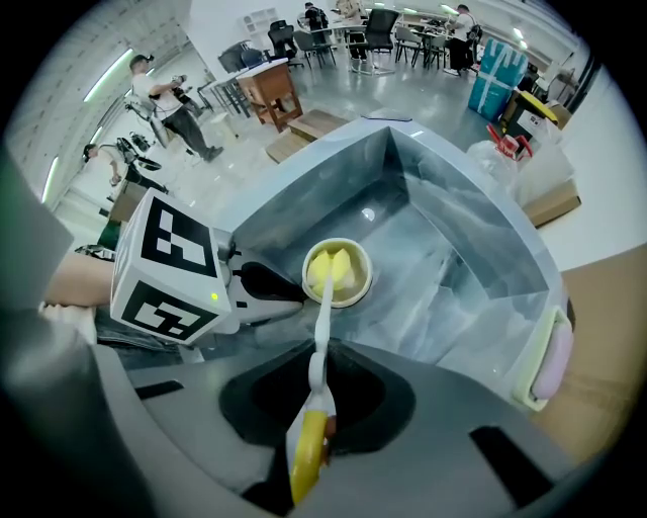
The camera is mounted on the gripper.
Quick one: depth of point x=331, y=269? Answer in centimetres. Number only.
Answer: 18
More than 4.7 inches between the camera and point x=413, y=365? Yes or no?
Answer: no
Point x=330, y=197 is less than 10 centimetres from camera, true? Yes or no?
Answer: no
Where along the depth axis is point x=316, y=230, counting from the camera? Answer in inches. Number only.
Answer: 11
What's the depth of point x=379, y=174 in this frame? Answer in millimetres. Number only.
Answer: 279
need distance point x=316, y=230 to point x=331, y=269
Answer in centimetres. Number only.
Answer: 13
